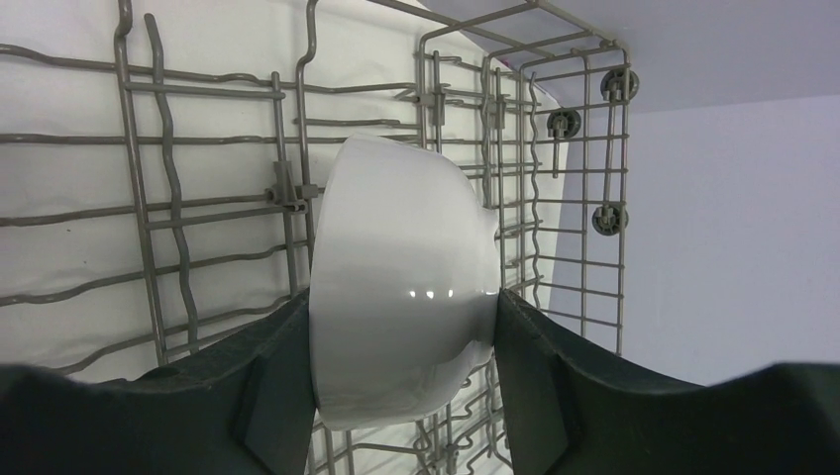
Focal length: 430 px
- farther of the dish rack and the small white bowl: the dish rack
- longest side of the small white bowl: 8.6 centimeters
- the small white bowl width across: 5.4 centimeters
